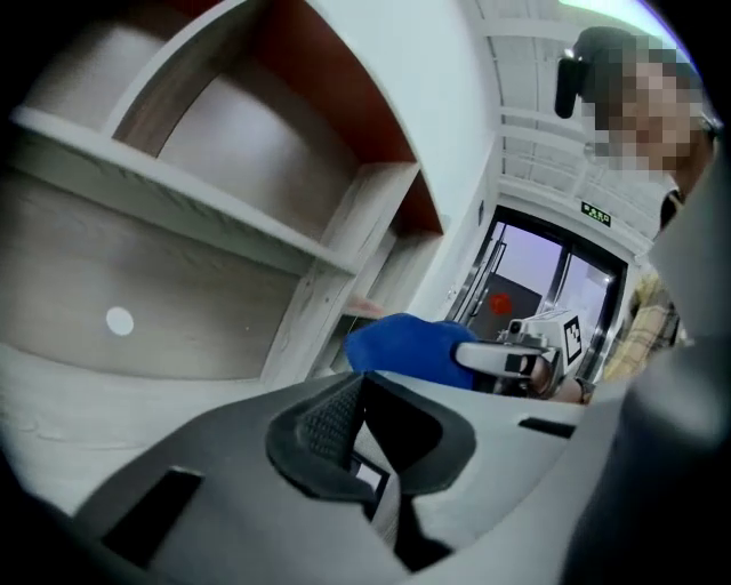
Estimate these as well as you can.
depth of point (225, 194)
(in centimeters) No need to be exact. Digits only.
10
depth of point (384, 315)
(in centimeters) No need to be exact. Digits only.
41
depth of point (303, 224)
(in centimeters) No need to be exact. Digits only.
30
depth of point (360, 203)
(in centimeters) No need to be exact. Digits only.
29
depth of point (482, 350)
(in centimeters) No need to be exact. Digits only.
15
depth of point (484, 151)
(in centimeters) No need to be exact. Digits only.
80
